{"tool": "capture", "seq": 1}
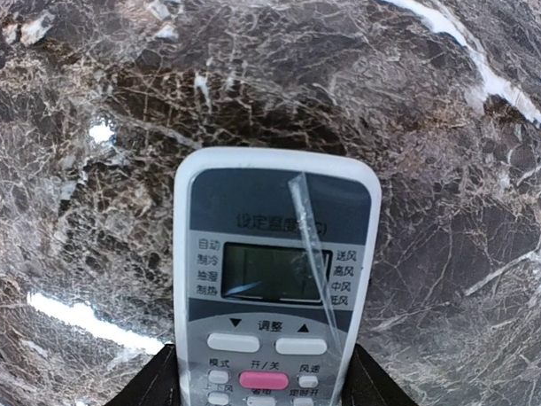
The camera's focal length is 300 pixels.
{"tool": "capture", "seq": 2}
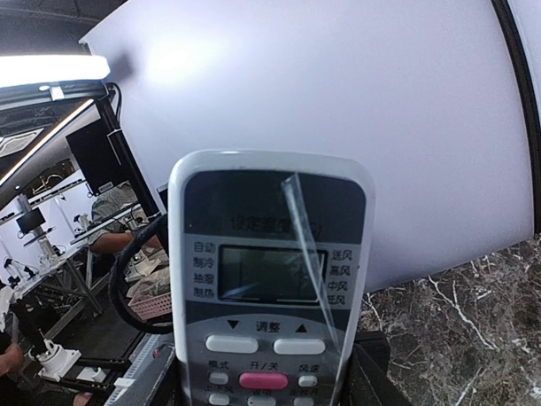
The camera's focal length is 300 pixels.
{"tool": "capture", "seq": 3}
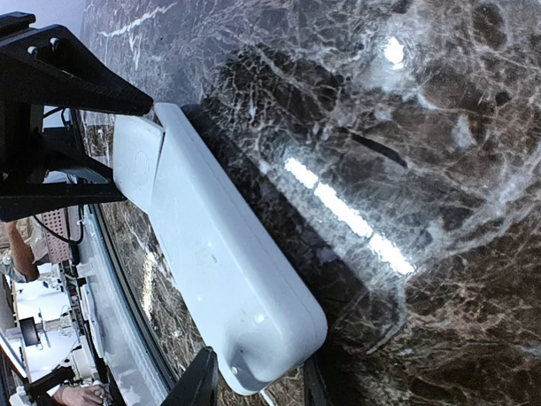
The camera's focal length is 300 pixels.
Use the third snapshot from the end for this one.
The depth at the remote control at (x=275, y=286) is 3.0 in.
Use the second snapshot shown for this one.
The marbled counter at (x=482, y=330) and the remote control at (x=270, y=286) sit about 23.3 in from each other.
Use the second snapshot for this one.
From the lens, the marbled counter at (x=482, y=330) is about 17.7 in away.
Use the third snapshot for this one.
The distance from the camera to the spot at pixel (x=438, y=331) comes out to 2.5 in.
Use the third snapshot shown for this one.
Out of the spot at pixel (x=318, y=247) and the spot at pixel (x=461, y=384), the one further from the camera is the spot at pixel (x=318, y=247).
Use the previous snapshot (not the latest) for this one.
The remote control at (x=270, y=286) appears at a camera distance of 3.1 in.
